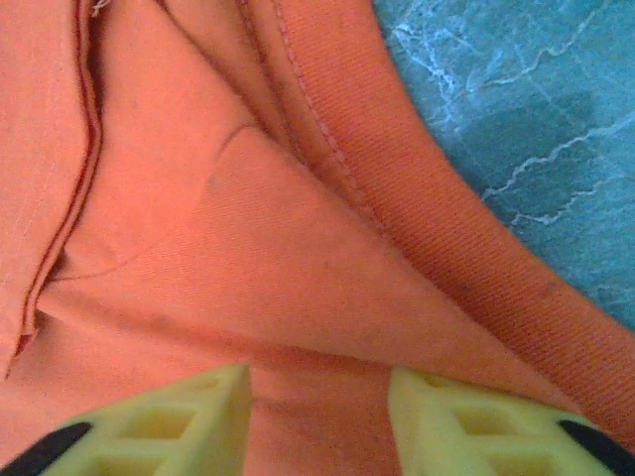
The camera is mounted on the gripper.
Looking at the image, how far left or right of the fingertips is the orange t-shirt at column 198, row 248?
Maybe 31 millimetres left.
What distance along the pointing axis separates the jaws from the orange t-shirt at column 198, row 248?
17 millimetres or so.
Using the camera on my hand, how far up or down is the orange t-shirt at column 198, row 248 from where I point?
Nudge it 27 millimetres up.
